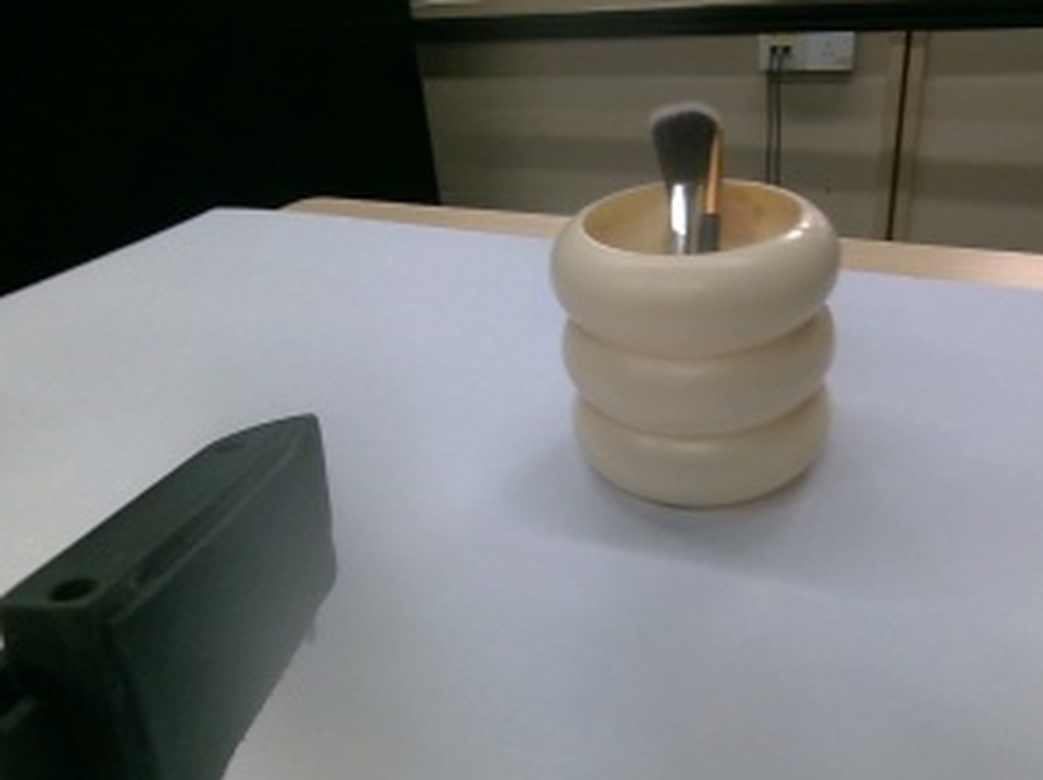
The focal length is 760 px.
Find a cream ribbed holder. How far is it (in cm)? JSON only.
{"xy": [694, 330], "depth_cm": 24.0}
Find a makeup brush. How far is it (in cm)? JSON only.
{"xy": [684, 120], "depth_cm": 28.4}
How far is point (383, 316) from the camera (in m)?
0.453
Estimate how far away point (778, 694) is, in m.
0.215
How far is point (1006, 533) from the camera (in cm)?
26.0
